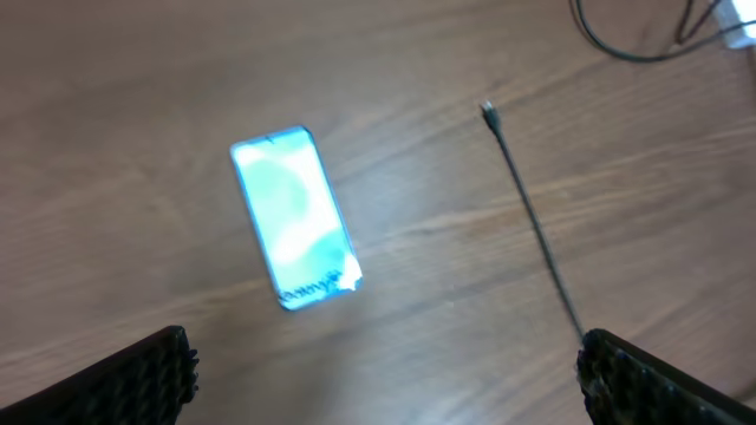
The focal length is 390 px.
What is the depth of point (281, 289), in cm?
34.1
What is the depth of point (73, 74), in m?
0.346
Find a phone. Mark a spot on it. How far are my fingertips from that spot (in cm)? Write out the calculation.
Where the fingertips would meet: at (375, 349), depth ≈ 9.5 cm
Phone: at (313, 267), depth ≈ 34.8 cm
Ahead = object depth − fingertip depth = 34.8 − 9.5 = 25.3 cm
Right of the fingertips ≈ -5.8 cm
Down from the fingertips ≈ 1.5 cm
Total distance = √(ahead² + right² + down²) = √(25.3² + (-5.8)² + 1.5²) = 26.0 cm
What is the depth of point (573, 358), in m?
0.384
